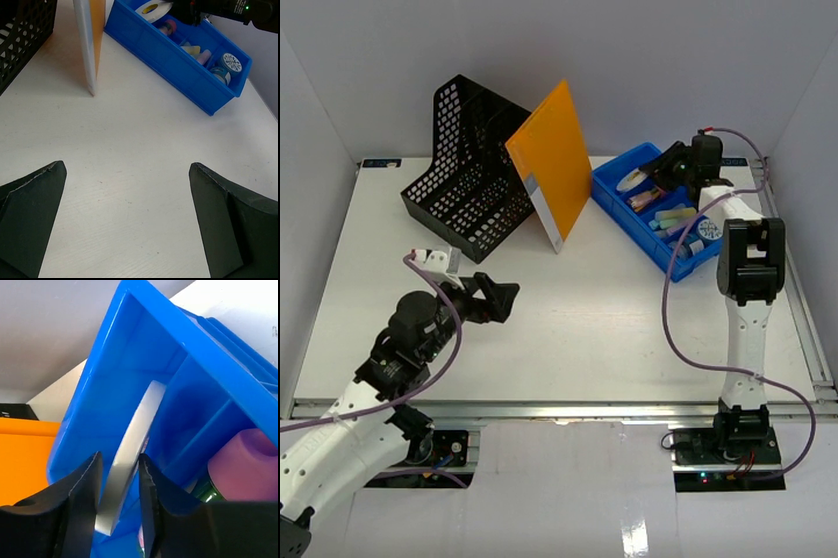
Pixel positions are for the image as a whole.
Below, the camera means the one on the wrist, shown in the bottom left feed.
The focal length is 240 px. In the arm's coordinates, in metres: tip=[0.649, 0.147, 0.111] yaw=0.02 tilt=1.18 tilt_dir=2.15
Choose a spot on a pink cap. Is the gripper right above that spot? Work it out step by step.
Pink cap: at (252, 463)
Spot straight below the gripper: (198, 454)
Gap right in the picture ≈ 0.063 m
Gap up in the picture ≈ 0.001 m
Picture right, in the arm's axes = (cos(yaw), sin(yaw)) = (cos(0.02), sin(0.02)) = (1.000, 0.020)
Picture up, in the arm's axes = (-sin(yaw), cos(yaw)) = (-0.020, 1.000)
Move = gap right × picture right + gap up × picture up = 0.063 × (1.000, 0.020) + 0.001 × (-0.020, 1.000) = (0.063, 0.002) m
Goal = tip + move = (0.649, 0.147) + (0.063, 0.002) = (0.712, 0.149) m
Distance to move = √(0.063² + 0.002²) = 0.063 m
Lined up (within 0.02 m)? 0.063 ≥ 0.02, so no
